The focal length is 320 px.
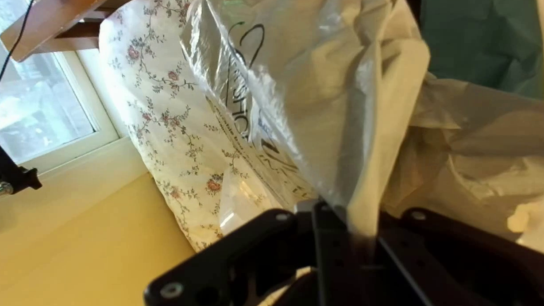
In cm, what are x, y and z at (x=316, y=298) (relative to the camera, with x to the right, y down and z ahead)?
(1.2, 3.8, 8.4)

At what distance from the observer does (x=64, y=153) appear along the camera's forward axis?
0.884 m

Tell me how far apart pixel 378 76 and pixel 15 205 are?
2.912ft

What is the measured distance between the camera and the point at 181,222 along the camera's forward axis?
0.903 metres

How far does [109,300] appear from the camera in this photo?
0.790m

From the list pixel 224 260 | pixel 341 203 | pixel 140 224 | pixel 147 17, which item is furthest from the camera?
pixel 140 224

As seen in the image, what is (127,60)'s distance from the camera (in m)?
0.763

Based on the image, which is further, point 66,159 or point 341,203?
point 66,159

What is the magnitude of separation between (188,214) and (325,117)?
802 mm

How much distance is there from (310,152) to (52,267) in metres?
0.837

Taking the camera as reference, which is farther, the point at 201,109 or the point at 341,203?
the point at 201,109

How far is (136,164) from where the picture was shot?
1.007 metres

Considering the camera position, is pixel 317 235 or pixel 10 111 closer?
pixel 317 235

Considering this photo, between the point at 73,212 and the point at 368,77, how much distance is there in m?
0.899

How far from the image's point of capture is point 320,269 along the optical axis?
0.086 m

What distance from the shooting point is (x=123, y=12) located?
746mm

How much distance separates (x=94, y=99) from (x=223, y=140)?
47.4 centimetres

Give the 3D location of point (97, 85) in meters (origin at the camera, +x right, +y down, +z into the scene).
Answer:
(-0.522, -0.202, 0.974)

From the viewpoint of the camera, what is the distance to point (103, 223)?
2.816 ft

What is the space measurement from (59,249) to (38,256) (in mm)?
43

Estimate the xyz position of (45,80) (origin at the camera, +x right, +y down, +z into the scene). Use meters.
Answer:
(-0.622, -0.199, 0.895)

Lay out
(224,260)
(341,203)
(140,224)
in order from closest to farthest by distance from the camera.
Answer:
(224,260), (341,203), (140,224)

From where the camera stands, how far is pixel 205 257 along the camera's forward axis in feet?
0.321
